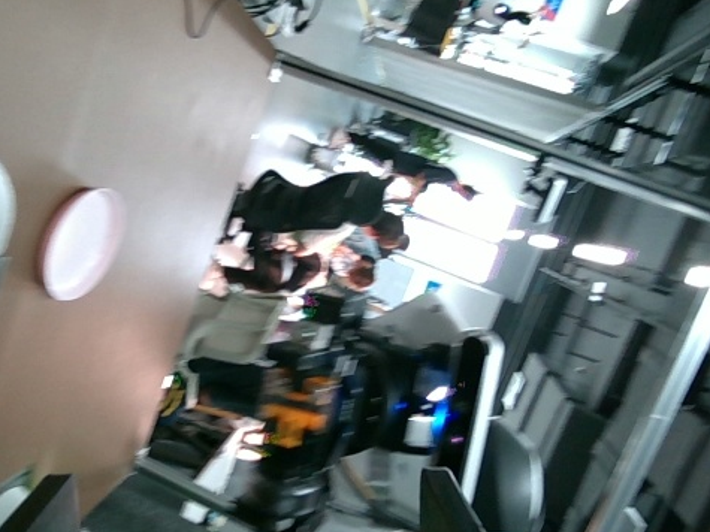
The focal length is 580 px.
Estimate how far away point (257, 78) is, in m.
1.40
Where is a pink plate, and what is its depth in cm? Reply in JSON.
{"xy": [85, 227], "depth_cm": 89.4}
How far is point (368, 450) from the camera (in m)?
0.34
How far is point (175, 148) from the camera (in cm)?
111.0
